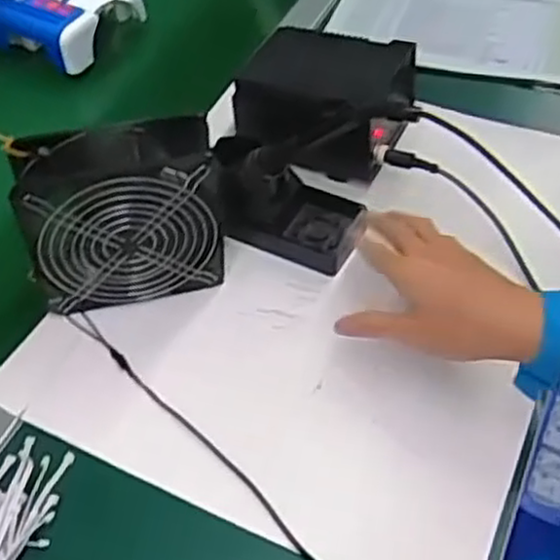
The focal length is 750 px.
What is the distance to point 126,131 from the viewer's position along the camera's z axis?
21.16 inches

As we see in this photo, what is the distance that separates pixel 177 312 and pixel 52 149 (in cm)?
16.8

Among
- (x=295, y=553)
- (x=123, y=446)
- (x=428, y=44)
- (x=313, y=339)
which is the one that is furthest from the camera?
(x=428, y=44)

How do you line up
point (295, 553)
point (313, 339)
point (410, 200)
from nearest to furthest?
1. point (295, 553)
2. point (313, 339)
3. point (410, 200)

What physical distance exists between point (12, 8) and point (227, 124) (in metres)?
0.293

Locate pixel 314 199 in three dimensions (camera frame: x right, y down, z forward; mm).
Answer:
(29, -72, 672)

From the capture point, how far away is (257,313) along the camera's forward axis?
0.619 metres

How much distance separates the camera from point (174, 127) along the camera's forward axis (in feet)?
1.819

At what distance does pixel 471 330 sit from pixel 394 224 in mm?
121

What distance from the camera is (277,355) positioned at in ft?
1.973

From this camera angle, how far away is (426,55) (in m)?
0.804

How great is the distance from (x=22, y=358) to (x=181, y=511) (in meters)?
0.180

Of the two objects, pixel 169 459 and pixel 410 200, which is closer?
pixel 169 459

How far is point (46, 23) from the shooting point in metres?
0.804

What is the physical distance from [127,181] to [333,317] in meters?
0.199

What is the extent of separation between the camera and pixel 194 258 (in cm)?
59.7

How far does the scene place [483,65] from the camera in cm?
78.5

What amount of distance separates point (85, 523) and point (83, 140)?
27.1 centimetres

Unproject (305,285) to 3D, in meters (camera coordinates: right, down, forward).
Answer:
(0.020, 0.005, 0.633)

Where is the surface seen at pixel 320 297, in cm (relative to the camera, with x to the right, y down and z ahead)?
(3.3, 1.4, 62.0)

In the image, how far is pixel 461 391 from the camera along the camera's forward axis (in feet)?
1.924

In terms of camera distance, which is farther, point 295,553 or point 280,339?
point 280,339

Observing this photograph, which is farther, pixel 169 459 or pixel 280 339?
pixel 280 339
